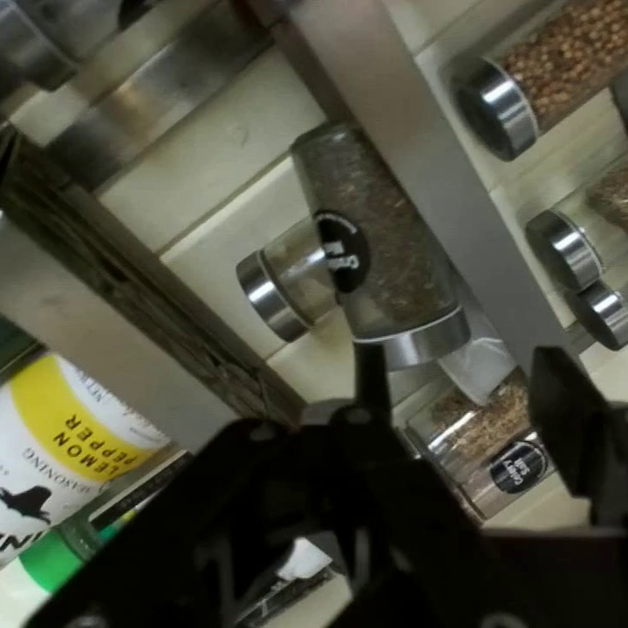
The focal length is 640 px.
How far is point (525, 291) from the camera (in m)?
0.254
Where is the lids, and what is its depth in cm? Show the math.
Pixel: (509, 109)
Opposite edges: (466, 64), (525, 151)
Size in pixels = sqrt((525 - 466)^2 + (151 - 64)^2) = 105 px
Physical size: about 4.3 cm
Depth = focal length * physical size / size in pixels = 640 * 4.3 / 105 = 26.2 cm
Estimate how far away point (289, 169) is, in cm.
28.7
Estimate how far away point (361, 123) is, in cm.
19.9
